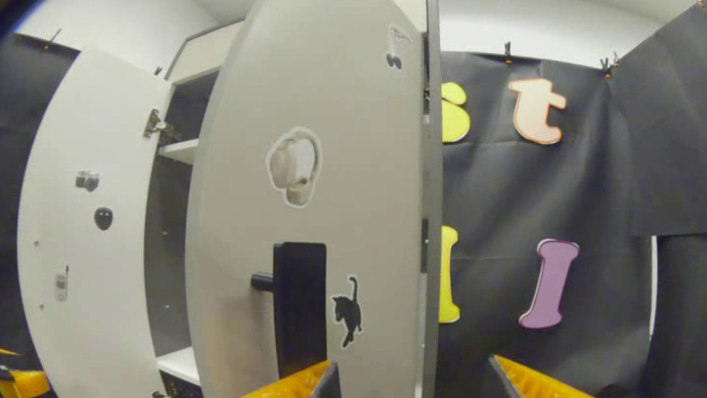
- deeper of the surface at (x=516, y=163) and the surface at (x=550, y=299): The surface at (x=516, y=163).
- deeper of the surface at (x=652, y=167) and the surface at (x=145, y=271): The surface at (x=652, y=167).
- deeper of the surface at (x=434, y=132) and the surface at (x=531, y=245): The surface at (x=531, y=245).
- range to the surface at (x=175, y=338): 526 millimeters.
